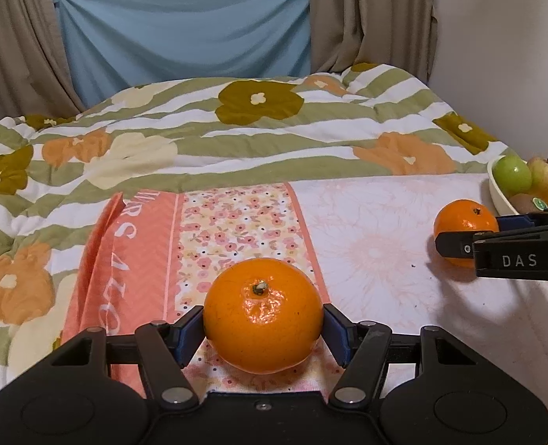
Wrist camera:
Prompt: Work out whether the floral placemat at (228,230) or the spot at pixel (445,37) is the more distant one.
Response: It's the spot at pixel (445,37).

Prompt: Camera distance of the orange at (263,315) in metres? A rough figure will do.
Response: The depth is 0.12 m.

Prompt: Compute the depth of the spot at pixel (227,64) in camera coordinates. Answer in metres. A rough figure will do.
Response: 1.25 m.

Prompt: i need the depth for the spot at pixel (278,250)
Answer in metres. A rough figure will do.
Response: 0.23 m or so.

Prompt: Please determine how far apart the floral placemat at (228,230) and the orange at (263,315) are. Answer in metres. A rough figure will do.
Response: Roughly 0.14 m in a straight line.

